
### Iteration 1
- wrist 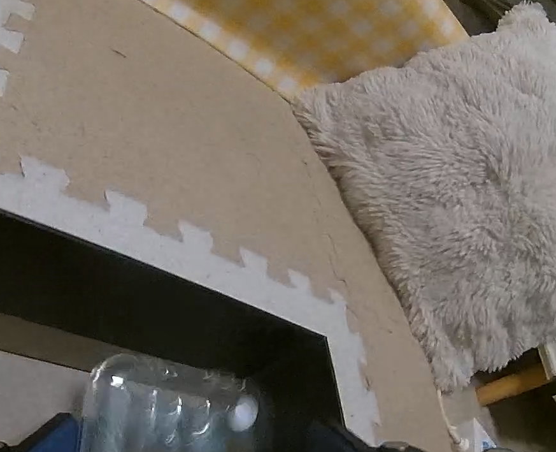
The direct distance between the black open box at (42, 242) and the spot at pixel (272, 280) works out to 20.8cm.

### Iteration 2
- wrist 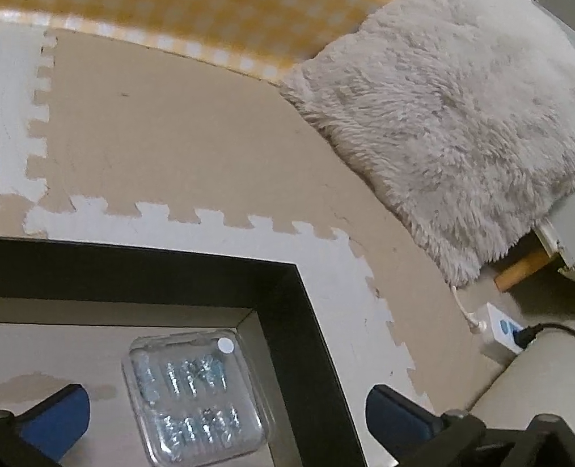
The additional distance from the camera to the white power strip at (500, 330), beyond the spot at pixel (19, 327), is 27.5cm.
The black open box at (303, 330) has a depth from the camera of 21.4cm.
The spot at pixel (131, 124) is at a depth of 35.1cm.
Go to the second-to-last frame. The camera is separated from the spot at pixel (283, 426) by 16.9cm.
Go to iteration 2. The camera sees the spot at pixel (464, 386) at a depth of 37.8cm.
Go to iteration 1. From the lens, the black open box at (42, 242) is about 11.0cm away.
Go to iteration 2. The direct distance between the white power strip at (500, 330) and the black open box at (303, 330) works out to 35.5cm.
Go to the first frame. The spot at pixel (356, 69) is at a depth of 54.0cm.
